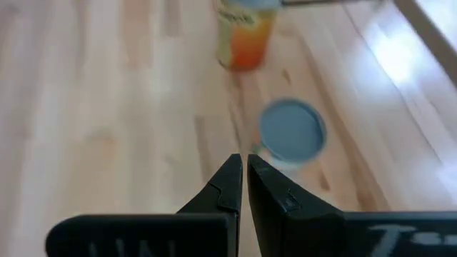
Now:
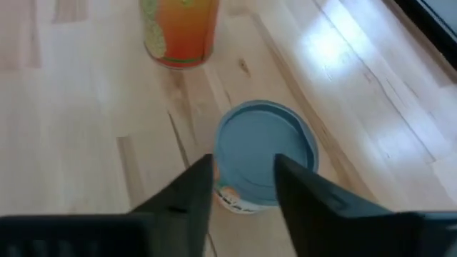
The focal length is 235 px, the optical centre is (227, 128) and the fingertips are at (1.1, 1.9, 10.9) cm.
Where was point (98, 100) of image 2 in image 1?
[183, 93]
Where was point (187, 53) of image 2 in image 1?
[246, 63]
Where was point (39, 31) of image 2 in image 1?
[153, 42]
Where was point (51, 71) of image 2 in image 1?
[157, 70]
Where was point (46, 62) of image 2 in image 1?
[155, 65]
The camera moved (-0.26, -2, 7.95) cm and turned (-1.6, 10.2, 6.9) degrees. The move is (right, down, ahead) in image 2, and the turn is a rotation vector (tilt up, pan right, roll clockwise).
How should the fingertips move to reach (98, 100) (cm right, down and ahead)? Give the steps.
Match in image 1: (183, 93)
Lens distortion: small
Without the rotation = (183, 93) rotated by (1.6, -10.2, -6.9) degrees = (133, 93)
Disparity in x = 133 - 98 = 35 px
Pixels from centre = 133 - 227 = -94 px
Depth = (focal length * move right - pixels from centre * move ahead) / disparity = (235 * (-0.26) - (-94) * 7.95) / 35 = (-61.1 - (-747.3)) / 35 = 686.2 / 35 = 19.6 cm
Right of the camera = (x - centre x) * depth / focal length = (98 - 227) * 19.6 / 235 = -10.8 cm
Down from the camera = (y - centre y) * depth / focal length = (100 - 128) * 19.6 / 235 = -2.3 cm
From the fingertips = (right, down, depth) - fingertips = (-10.8, -2.3, 19.6) - (1.1, 1.9, 10.9) = (-11.9, -4.2, 8.7) cm
Is that point where the fingertips would close? no
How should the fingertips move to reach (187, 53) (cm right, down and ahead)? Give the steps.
Match in image 1: (246, 63)
Lens distortion: small
Without the rotation = (246, 63) rotated by (1.6, -10.2, -6.9) degrees = (196, 56)
Disparity in x = 196 - 187 = 9 px, too small to triangulate
Depth ~ 20.1 cm
Right of the camera = (x - centre x) * depth / focal length = (187 - 227) * 20.1 / 235 = -3.4 cm
Down from the camera = (y - centre y) * depth / focal length = (53 - 128) * 20.1 / 235 = -6.4 cm
From the fingertips = (right, down, depth) - fingertips = (-3.4, -6.4, 20.1) - (1.1, 1.9, 10.9) = (-4.5, -8.3, 9.2) cm
Is that point where the fingertips would close? no
